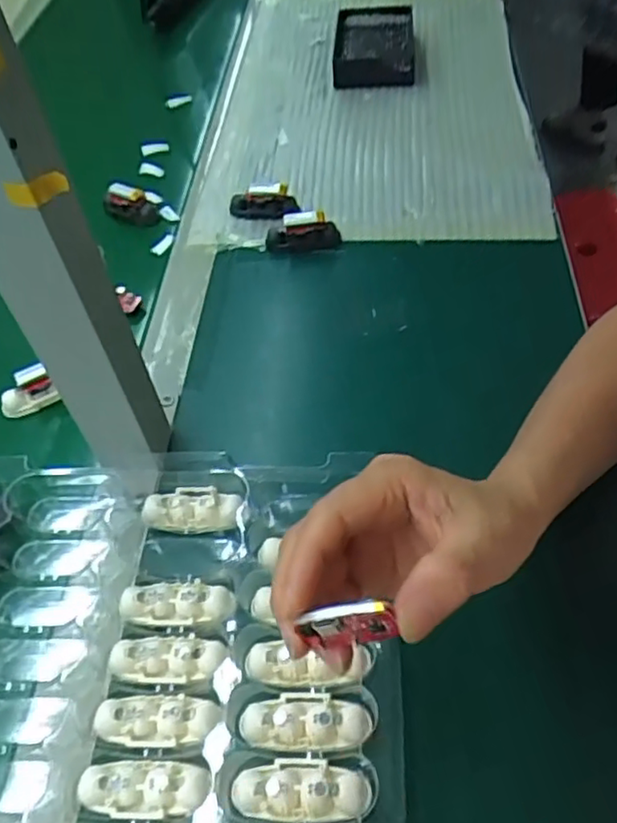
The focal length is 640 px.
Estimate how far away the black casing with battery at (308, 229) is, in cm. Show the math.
Endpoints: (265, 239), (341, 235)
Physical size: about 6.5 cm
Apparent size = sqrt((341 - 265)^2 + (239 - 235)^2) = 76 px
Distance = focal length * physical size / apparent size = 640 * 6.5 / 76 = 54.7 cm
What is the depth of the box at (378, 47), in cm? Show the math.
Endpoints: (373, 8), (373, 88)
Physical size: about 9.3 cm
Apparent size = 88 - 8 = 80 px
Distance = focal length * physical size / apparent size = 640 * 9.3 / 80 = 74.4 cm
